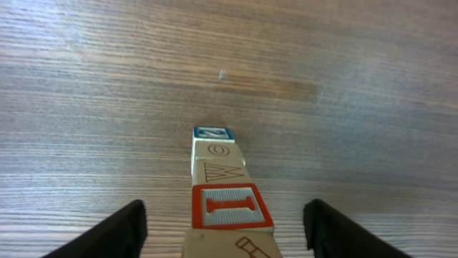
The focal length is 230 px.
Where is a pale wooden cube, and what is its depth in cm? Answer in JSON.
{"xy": [209, 243], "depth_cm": 7.4}
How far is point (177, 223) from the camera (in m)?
0.217
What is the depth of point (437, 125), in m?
0.227
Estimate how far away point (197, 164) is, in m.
0.129
